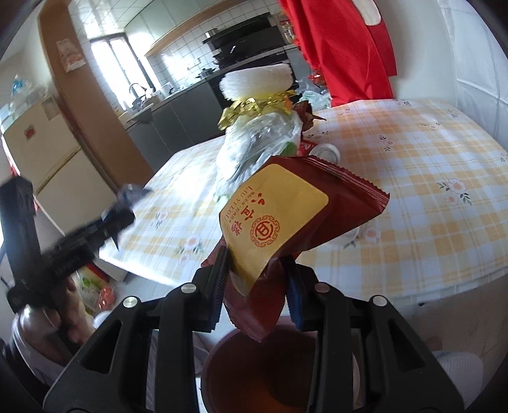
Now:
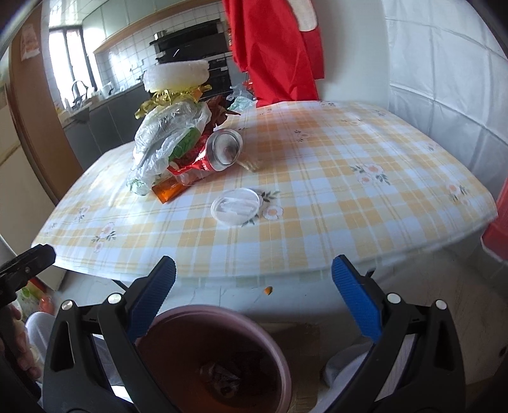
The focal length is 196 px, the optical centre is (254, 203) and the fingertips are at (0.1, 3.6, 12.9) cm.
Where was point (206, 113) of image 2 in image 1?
[299, 124]
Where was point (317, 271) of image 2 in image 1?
[408, 297]
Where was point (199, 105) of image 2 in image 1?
[291, 117]
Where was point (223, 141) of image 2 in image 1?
[325, 158]
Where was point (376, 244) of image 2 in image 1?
[458, 272]
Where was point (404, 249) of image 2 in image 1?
[477, 276]
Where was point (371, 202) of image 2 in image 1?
[457, 226]
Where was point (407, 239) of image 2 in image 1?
[482, 268]
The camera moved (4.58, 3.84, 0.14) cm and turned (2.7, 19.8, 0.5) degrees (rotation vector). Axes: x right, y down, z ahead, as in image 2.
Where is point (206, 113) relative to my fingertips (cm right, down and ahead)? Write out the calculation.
Match in image 1: (299, 124)
Lens distortion: too large to triangulate
Depth by eye ≈ 28.4 cm
Right of the camera ≈ -7.7 cm
Down from the camera ≈ -14.5 cm
From the fingertips = (right, down, depth) - fingertips = (-7.7, -14.5, 28.4) - (0.1, 3.6, 12.9) = (-7.8, -18.1, 15.5) cm
Between the fingers? no
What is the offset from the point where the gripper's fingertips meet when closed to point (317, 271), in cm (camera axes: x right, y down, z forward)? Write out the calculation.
Match in image 1: (408, 297)
Lens distortion: too large to triangulate
Depth by eye ≈ 18.3 cm
Right of the camera ≈ 6.3 cm
Down from the camera ≈ 6.9 cm
From the fingertips = (right, down, depth) - fingertips = (6.3, 6.9, 18.3) - (0.1, 3.6, 12.9) = (6.2, 3.3, 5.4) cm
Between the fingers? no
